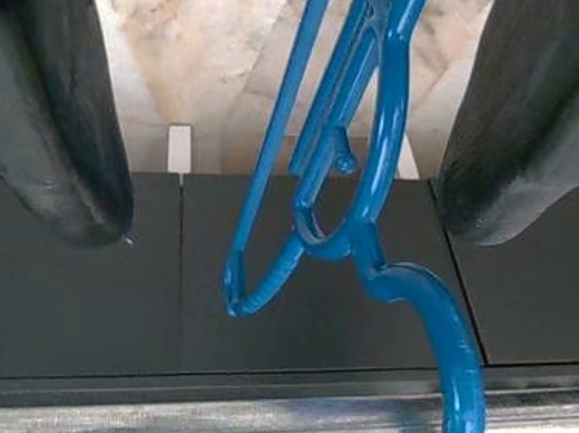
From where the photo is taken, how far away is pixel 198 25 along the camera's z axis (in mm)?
966

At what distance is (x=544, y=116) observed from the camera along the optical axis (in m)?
0.073

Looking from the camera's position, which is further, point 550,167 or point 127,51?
point 127,51

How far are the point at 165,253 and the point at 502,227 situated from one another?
741 millimetres

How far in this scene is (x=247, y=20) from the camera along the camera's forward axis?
970 millimetres

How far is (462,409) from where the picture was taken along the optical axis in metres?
0.100

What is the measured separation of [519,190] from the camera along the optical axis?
0.084 m

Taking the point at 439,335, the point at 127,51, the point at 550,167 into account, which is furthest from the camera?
the point at 127,51

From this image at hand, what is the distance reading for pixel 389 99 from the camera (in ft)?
0.474

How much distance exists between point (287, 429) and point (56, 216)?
5.7cm

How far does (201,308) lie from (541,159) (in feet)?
2.303

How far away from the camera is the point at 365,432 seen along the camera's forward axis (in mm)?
113

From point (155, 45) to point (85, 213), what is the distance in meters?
0.949

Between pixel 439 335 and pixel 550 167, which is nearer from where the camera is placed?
pixel 550 167

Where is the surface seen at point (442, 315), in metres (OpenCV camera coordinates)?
(0.027, 0.018, 0.109)

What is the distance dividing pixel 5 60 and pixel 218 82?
1.008m

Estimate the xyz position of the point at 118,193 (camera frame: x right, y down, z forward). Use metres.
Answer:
(-0.027, -0.003, 0.095)

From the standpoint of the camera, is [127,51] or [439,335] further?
[127,51]

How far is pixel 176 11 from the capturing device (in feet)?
3.104

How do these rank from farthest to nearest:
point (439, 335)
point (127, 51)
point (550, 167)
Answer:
point (127, 51), point (439, 335), point (550, 167)

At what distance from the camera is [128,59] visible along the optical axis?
99.3 cm

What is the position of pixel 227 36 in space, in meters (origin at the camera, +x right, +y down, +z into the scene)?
(-0.097, -0.280, 0.986)
